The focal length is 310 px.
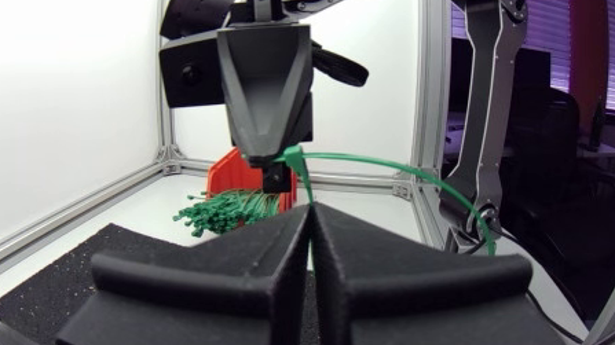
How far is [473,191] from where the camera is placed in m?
0.354

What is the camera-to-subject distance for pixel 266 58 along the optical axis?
141 millimetres

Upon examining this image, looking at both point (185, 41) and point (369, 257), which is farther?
point (185, 41)

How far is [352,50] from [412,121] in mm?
234

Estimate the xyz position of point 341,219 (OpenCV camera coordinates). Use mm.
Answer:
(9, 13, 85)

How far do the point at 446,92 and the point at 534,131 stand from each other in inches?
27.29

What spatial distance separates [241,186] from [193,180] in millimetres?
223

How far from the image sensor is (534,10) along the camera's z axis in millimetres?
1811

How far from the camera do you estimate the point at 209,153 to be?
34.74 inches

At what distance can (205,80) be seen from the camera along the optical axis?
0.626 feet

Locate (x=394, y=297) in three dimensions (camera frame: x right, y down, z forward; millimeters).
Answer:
(12, 18, 40)

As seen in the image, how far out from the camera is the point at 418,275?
42 mm

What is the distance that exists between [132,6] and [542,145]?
5.007ft

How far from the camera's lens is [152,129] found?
32.76 inches

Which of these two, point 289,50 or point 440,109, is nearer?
point 289,50

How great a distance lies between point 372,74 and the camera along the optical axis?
2.402ft

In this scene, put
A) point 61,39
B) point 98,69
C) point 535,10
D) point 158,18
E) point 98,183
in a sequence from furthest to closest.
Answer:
point 535,10 > point 158,18 > point 98,183 > point 98,69 > point 61,39

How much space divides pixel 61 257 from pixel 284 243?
0.548m

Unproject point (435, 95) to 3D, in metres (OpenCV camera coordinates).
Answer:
(0.304, -0.175, 0.679)

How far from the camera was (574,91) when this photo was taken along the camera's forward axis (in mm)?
1545

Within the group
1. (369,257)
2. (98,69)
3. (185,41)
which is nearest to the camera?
(369,257)

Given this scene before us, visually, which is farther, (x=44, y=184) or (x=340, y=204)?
(x=340, y=204)

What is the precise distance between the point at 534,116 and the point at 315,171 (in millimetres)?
945
